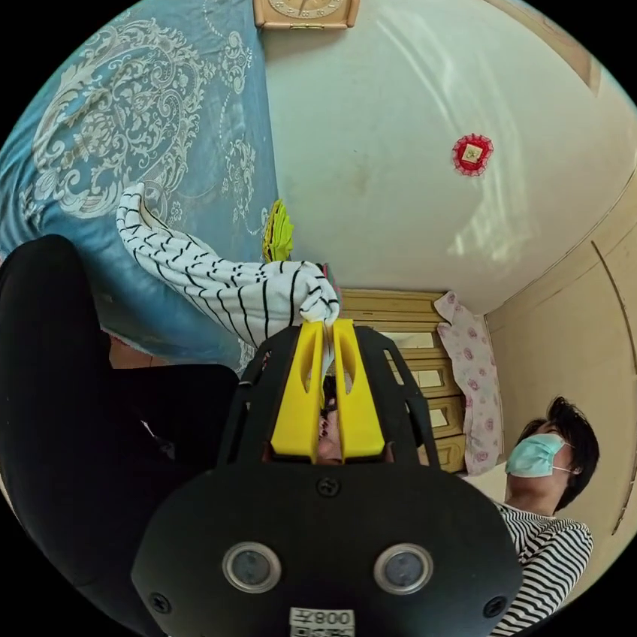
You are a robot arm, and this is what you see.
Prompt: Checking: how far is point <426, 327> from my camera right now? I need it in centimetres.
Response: 304.3 centimetres

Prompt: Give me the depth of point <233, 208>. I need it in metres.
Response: 0.935 metres

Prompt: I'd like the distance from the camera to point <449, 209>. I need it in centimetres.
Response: 184.7 centimetres

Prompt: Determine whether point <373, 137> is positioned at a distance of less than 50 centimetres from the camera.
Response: no

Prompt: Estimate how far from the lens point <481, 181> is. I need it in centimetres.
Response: 143.9 centimetres

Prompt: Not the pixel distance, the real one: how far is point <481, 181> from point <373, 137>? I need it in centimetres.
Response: 118.5 centimetres

